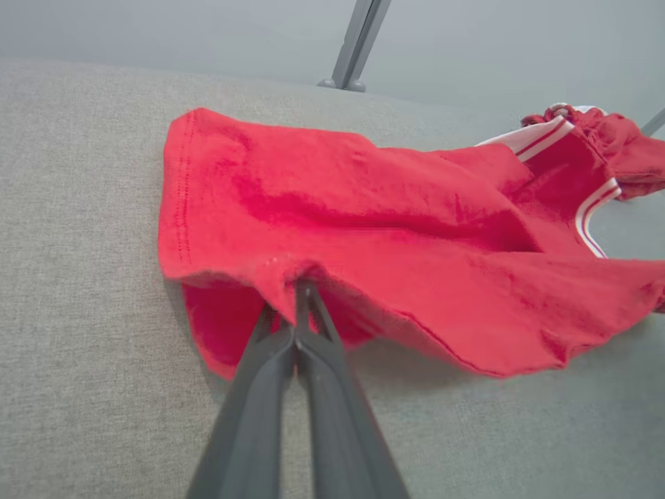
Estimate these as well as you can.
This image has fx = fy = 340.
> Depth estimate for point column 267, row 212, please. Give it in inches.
about 9.2 inches
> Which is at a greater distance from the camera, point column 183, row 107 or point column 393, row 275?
point column 183, row 107
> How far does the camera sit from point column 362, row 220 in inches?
about 9.8 inches
